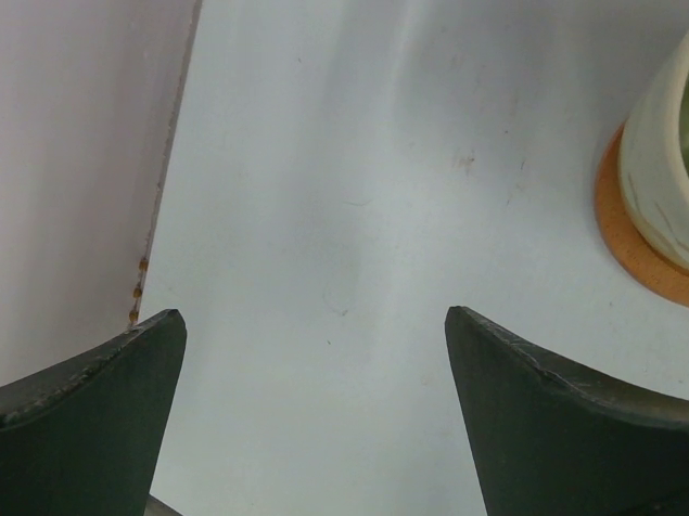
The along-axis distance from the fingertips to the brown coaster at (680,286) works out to 0.8 in.
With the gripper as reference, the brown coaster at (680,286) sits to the right.
